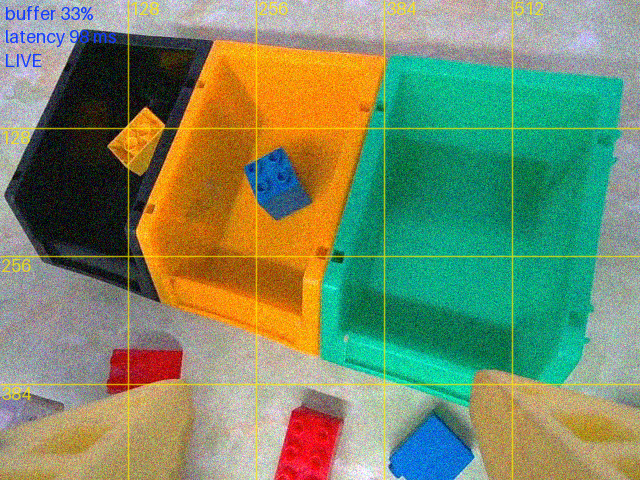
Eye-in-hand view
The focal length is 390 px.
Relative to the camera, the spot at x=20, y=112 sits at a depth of 40.8 cm.
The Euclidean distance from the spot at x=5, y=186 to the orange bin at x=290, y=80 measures 32.5 cm.
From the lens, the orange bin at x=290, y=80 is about 26.3 cm away.
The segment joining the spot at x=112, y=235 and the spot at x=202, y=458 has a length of 19.6 cm.
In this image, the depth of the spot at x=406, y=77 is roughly 22.6 cm.
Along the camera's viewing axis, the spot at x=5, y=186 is 38.6 cm out.
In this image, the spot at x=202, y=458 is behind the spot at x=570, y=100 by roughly 7.0 cm.
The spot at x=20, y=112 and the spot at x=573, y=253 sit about 51.3 cm from each other.
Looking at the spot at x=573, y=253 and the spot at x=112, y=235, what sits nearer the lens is the spot at x=573, y=253.
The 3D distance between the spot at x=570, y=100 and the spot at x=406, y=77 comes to 8.7 cm.
